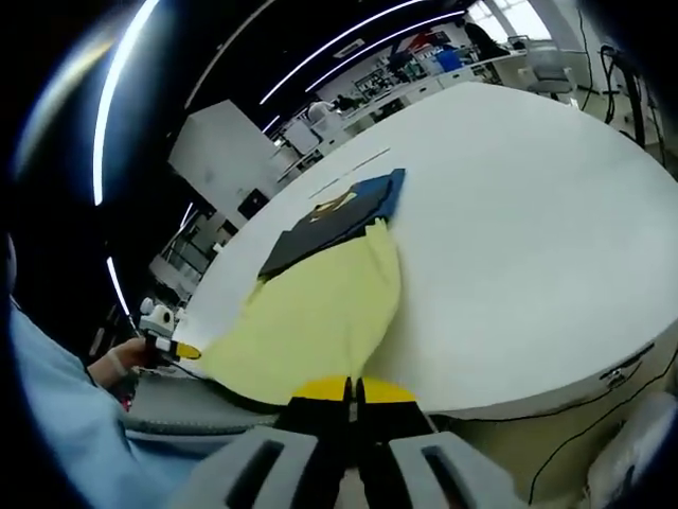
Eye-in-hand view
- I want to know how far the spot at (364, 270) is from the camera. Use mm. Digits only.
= 227
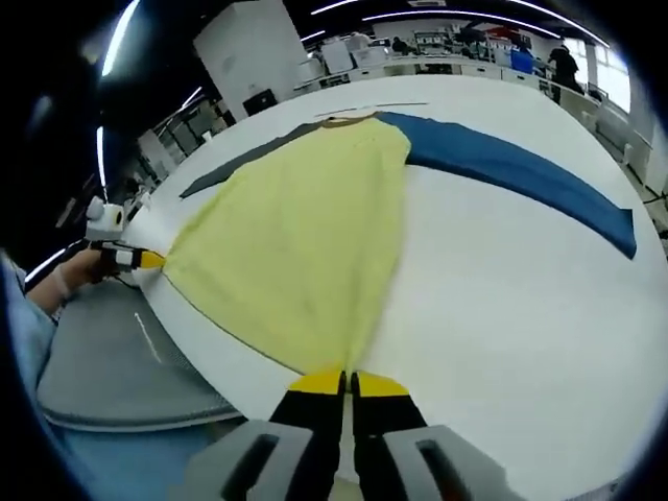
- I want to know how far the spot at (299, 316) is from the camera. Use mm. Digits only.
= 142
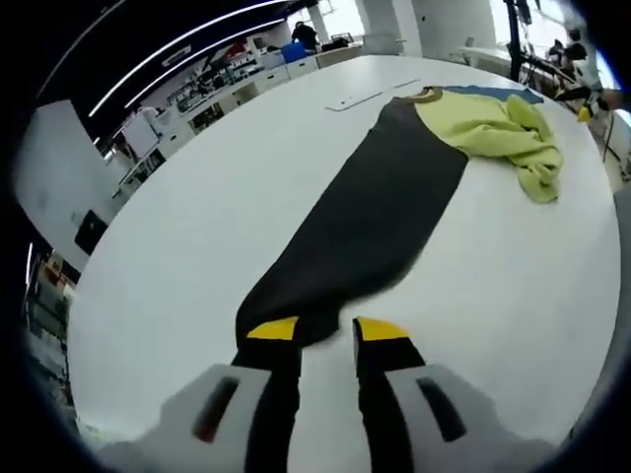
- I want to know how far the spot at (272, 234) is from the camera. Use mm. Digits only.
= 212
